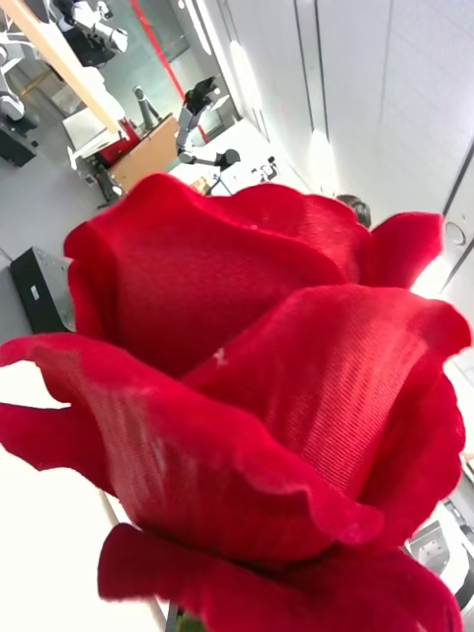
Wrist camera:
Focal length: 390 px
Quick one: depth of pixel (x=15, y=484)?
Maybe 462 mm.
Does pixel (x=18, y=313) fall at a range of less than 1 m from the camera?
no
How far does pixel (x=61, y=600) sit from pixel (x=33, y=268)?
I'd say 2112 mm.
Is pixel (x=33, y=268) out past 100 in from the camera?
no
